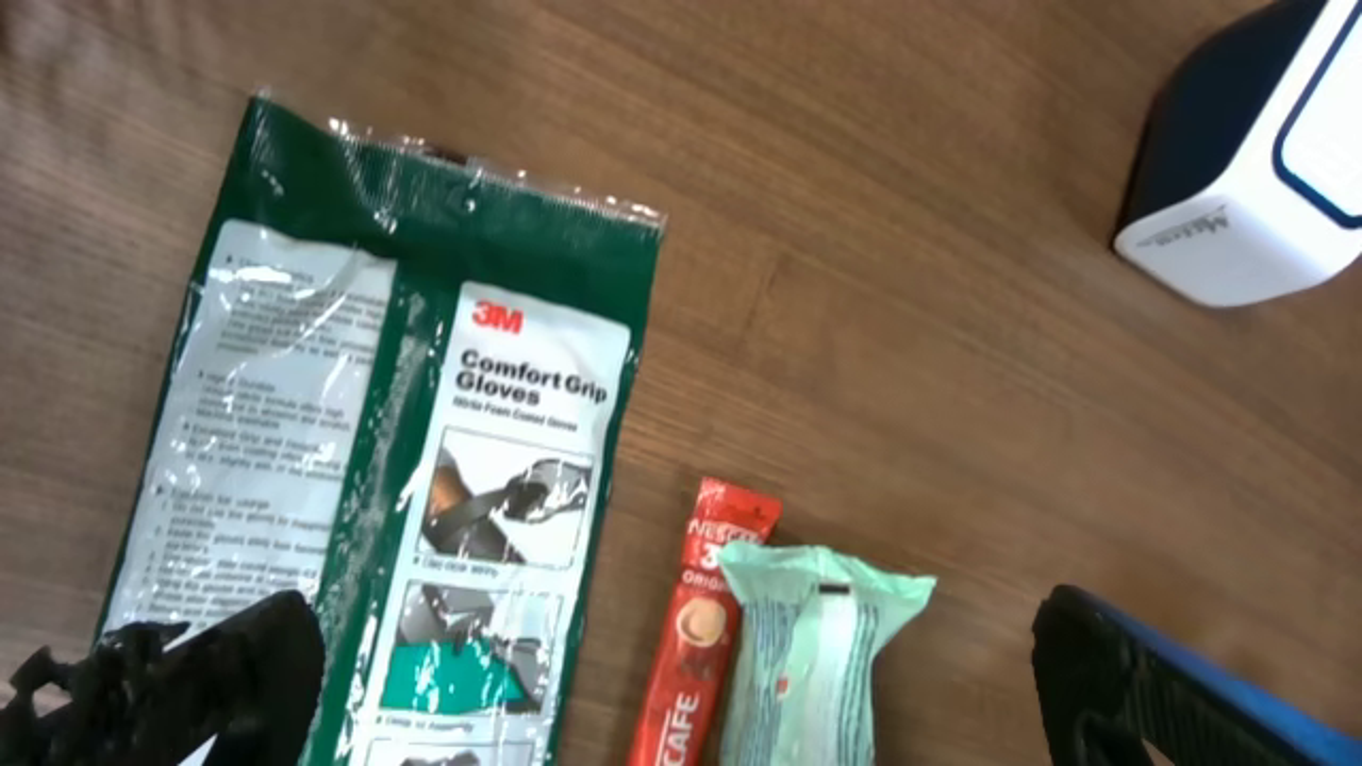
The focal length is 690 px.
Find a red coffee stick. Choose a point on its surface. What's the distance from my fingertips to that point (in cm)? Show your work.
Where the fingertips would meet: pixel (676, 629), depth: about 9.5 cm
Red coffee stick: pixel (735, 511), depth: about 25.2 cm
Ahead = object depth - fingertip depth = 25.2 - 9.5 = 15.7 cm
Right of the fingertips: about 2.0 cm
Down from the fingertips: about 1.2 cm
Total distance = sqrt(ahead^2 + right^2 + down^2) = sqrt(15.7^2 + 2.0^2 + 1.2^2) = 15.9 cm
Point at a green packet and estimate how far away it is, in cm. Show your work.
Pixel: (409, 339)
Edges: (160, 399), (601, 514)
Size in pixels = sqrt((601 - 160)^2 + (514 - 399)^2) = 456 px
Physical size: about 13.2 cm
Distance = focal length * physical size / size in pixels = 690 * 13.2 / 456 = 20.0 cm
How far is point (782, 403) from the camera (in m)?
0.272
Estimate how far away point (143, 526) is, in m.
0.188
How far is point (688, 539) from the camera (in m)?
0.245
